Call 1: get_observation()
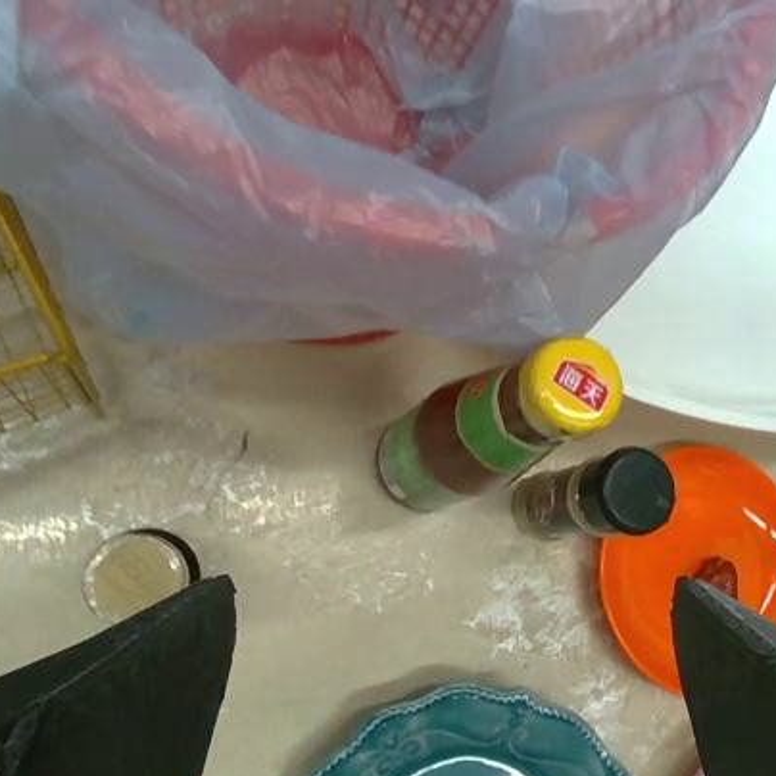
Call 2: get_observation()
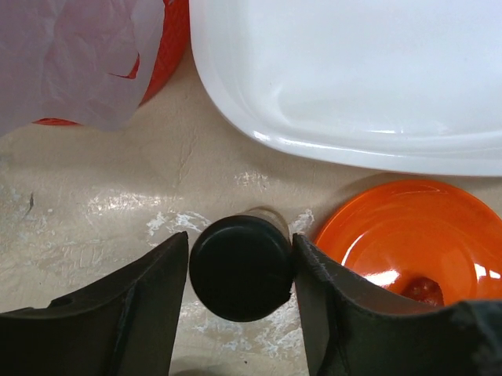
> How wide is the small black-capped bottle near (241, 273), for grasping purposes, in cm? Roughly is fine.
4
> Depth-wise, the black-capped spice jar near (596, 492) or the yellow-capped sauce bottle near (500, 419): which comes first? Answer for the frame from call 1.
yellow-capped sauce bottle
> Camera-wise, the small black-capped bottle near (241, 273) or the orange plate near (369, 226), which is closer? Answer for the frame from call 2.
small black-capped bottle
